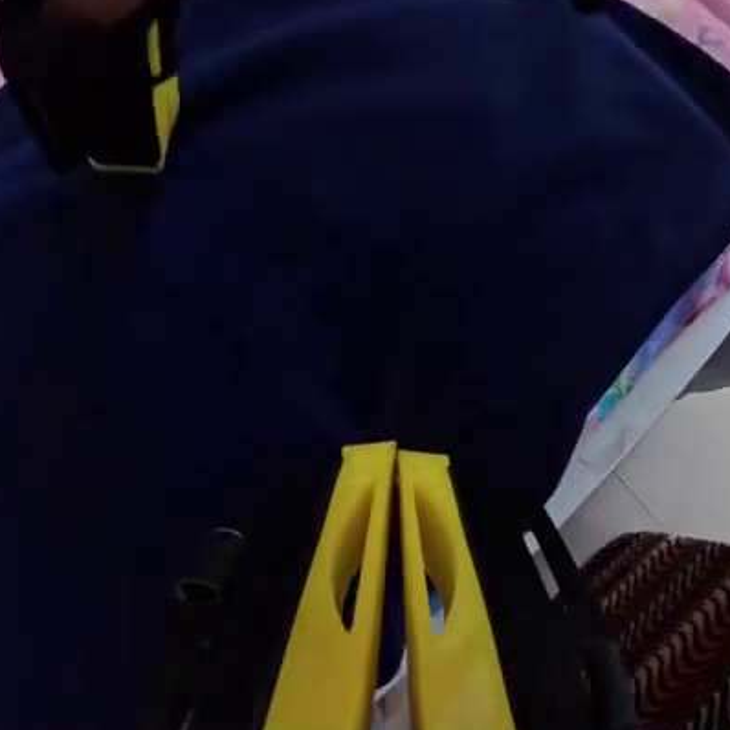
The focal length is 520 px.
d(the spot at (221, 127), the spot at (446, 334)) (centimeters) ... 11
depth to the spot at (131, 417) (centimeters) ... 16
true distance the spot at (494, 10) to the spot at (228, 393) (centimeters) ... 19
